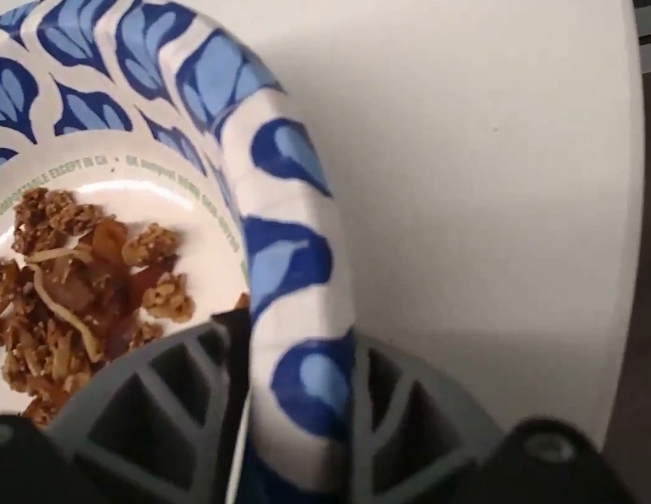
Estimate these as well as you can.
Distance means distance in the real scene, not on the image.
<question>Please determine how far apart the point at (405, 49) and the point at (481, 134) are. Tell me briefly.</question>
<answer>approx 3.7cm</answer>
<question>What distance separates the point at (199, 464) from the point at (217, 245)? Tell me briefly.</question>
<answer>Somewhere around 8.2cm.</answer>
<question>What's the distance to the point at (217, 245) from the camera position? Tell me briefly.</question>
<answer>About 15.5cm.</answer>
